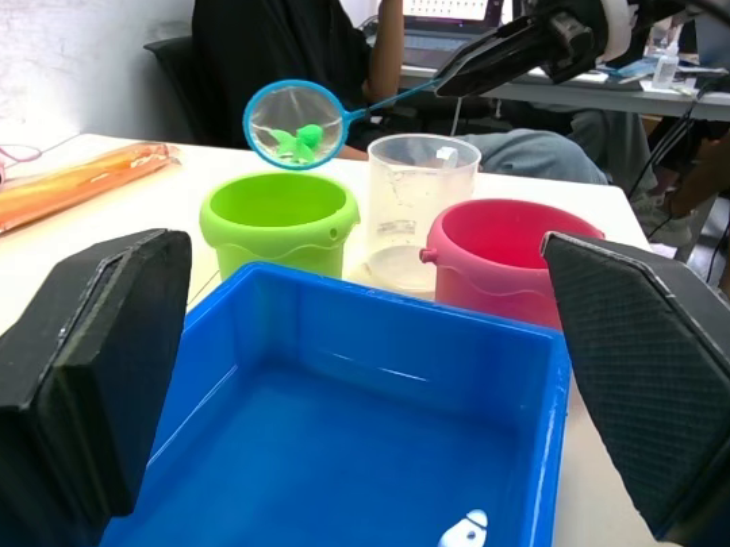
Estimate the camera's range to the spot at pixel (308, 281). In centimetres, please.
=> 31.6 centimeters
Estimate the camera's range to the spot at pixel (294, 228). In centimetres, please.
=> 34.6 centimeters
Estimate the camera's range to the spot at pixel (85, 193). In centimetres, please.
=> 60.7 centimeters
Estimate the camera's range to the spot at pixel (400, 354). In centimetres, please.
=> 31.8 centimeters
